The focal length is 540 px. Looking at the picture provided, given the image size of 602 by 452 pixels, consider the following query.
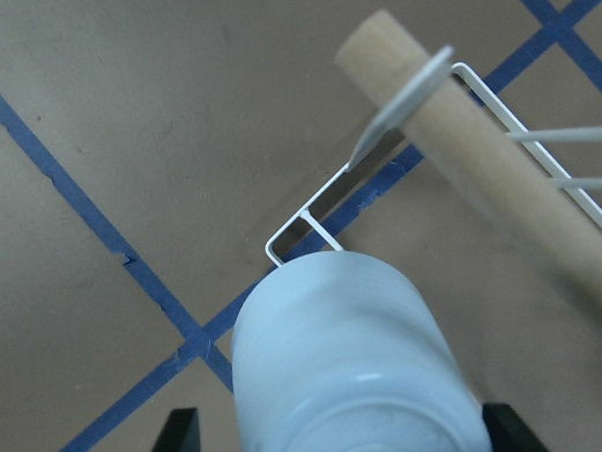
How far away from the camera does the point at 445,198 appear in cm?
27.0

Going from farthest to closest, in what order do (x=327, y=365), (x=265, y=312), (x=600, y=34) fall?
(x=600, y=34)
(x=265, y=312)
(x=327, y=365)

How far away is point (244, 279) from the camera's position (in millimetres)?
278

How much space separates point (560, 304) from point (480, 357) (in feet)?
0.16

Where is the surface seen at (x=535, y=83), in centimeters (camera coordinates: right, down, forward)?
(11.6, -7.1, 26.8)

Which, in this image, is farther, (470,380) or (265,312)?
(470,380)

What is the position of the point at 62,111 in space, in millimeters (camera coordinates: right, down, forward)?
(-124, -60, 281)

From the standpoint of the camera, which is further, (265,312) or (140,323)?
(140,323)

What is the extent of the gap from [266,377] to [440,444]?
4.5 centimetres

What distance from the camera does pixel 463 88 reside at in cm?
27.0

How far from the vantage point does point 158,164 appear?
0.915 ft

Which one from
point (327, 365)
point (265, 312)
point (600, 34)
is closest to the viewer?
point (327, 365)

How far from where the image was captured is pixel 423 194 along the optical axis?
0.27 metres

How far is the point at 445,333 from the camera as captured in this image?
0.27m

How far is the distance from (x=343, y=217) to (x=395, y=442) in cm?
16.4

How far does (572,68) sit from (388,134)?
3.77 inches

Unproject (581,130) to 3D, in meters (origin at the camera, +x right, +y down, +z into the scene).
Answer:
(0.139, -0.048, 0.267)

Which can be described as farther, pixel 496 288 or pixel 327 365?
pixel 496 288

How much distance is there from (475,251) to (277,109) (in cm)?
12.3

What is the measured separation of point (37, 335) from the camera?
285mm

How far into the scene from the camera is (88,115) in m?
0.28

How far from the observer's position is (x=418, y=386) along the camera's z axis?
11.8 cm

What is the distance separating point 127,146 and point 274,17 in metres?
0.10
